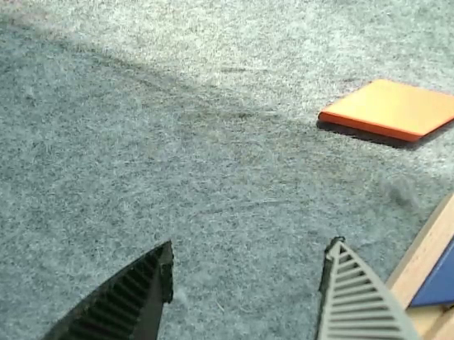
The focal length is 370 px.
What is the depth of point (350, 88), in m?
0.19
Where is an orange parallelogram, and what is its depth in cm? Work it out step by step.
Position in the image: (398, 110)
Edge pixels: (384, 134), (396, 82)
Apparent size = sqrt((396 - 384)^2 + (134 - 82)^2) = 53 px
Actual size: about 2.7 cm
Distance from the camera = focal length * actual size / apparent size = 370 * 2.7 / 53 = 18.8 cm
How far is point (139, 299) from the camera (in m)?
0.11
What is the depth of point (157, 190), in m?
0.18
